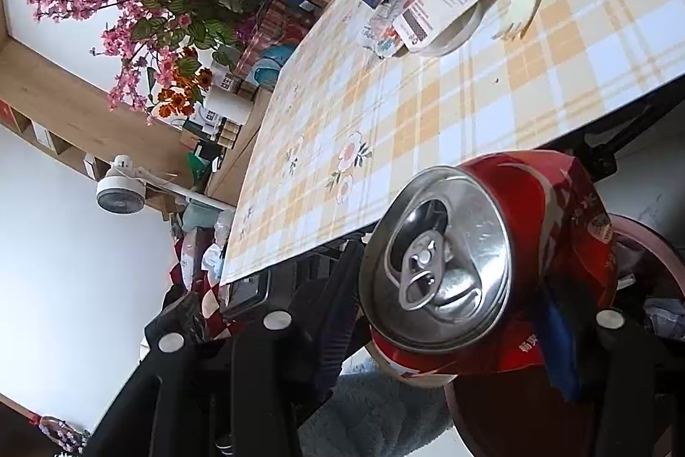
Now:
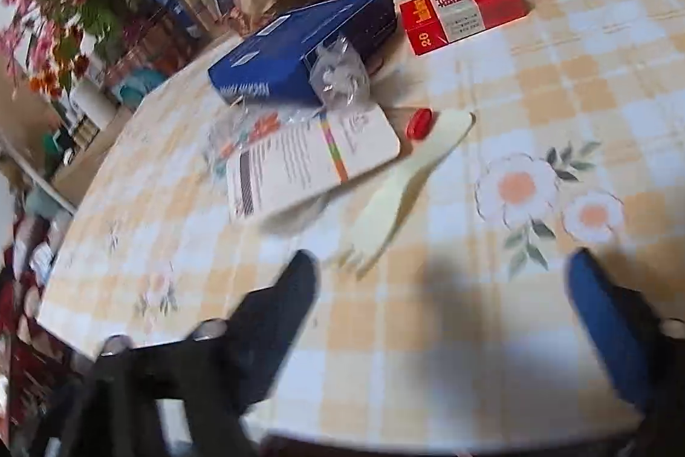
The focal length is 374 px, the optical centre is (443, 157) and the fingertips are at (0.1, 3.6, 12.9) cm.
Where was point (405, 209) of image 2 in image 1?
out of view
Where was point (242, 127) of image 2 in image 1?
[392, 14]
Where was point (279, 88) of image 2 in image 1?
out of view
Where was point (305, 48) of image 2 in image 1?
out of view
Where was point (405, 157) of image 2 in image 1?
out of view
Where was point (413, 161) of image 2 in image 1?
out of view
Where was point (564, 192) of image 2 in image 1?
out of view
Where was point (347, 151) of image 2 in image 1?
out of view
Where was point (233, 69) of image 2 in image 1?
out of view
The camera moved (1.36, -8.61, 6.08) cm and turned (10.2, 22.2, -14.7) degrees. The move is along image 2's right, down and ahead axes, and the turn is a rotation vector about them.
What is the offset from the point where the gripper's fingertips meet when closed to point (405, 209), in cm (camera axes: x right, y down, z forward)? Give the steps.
In image 1: out of view, so can't triangulate
Depth by eye ≈ 18.4 cm
Right of the camera = (x − centre x) × depth / focal length = (405 − 443) × 18.4 / 374 = -1.9 cm
Down from the camera = (y − centre y) × depth / focal length = (209 − 157) × 18.4 / 374 = 2.6 cm
From the fingertips = (right, down, depth) − fingertips = (-1.9, 2.6, 18.4) − (0.1, 3.6, 12.9) = (-2.0, -1.0, 5.5) cm
Between the fingers? no
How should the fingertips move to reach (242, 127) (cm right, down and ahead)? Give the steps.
In image 1: (392, 14)
Lens distortion: too large to triangulate
Depth by eye ≈ 29.0 cm
Right of the camera ≈ -17.4 cm
Down from the camera ≈ -2.6 cm
From the fingertips = (right, down, depth) − fingertips = (-17.4, -2.6, 29.0) − (0.1, 3.6, 12.9) = (-17.5, -6.2, 16.1) cm
Between the fingers? no
